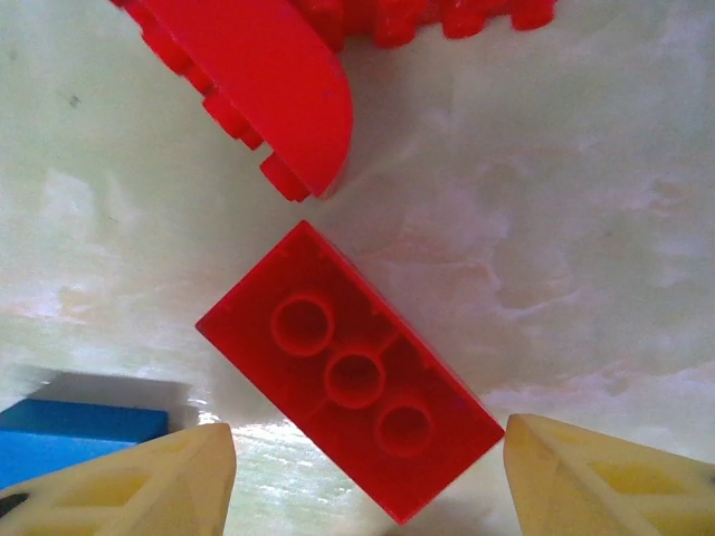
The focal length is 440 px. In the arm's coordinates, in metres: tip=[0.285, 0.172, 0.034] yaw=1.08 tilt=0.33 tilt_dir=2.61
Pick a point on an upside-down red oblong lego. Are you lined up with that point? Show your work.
Upside-down red oblong lego: pixel (352, 374)
Where the gripper would land: (368, 431)
Gap right in the picture ≈ -0.003 m
Gap up in the picture ≈ 0.013 m
Picture right, in the arm's axes = (cos(yaw), sin(yaw)) = (cos(1.08), sin(1.08)) = (0.471, 0.882)
Picture up, in the arm's axes = (-sin(yaw), cos(yaw)) = (-0.882, 0.471)
Move = gap right * picture right + gap up * picture up = -0.003 * (0.471, 0.882) + 0.013 * (-0.882, 0.471) = (-0.013, 0.003) m
New position = tip + move = (0.285, 0.172) + (-0.013, 0.003) = (0.272, 0.175) m
Distance to move = sqrt((-0.013)^2 + 0.003^2) = 0.013 m
Lined up (within 0.02 m)? 0.013 < 0.02, so yes
